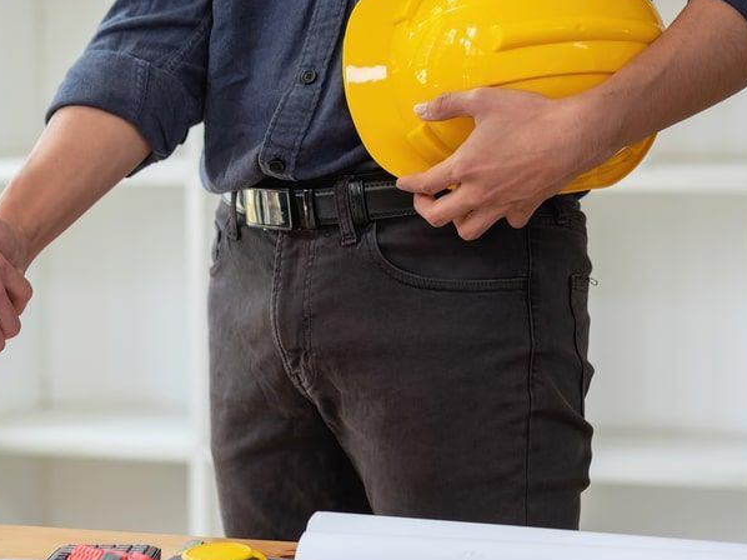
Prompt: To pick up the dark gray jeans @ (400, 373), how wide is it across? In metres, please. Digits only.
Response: 0.37

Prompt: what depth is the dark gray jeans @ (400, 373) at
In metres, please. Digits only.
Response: 2.30

